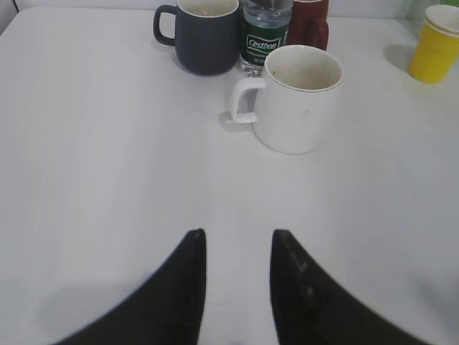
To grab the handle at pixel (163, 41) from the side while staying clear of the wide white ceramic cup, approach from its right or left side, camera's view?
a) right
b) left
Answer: b) left
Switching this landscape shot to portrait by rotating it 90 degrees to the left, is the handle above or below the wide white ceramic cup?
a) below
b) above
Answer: a) below
